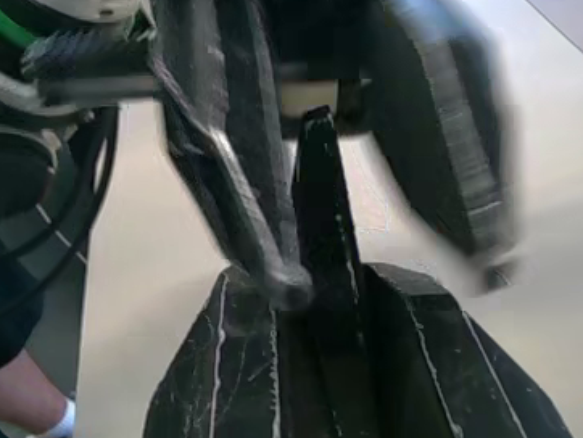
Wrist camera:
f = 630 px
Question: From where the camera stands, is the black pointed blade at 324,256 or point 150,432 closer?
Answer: point 150,432

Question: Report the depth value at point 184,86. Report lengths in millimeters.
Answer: around 89 millimeters

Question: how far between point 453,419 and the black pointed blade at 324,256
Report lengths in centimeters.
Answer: around 2.8 centimeters

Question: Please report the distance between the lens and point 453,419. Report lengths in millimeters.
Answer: around 63 millimeters

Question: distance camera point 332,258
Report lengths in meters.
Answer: around 0.084 meters

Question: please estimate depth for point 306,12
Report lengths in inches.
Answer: around 4.4 inches

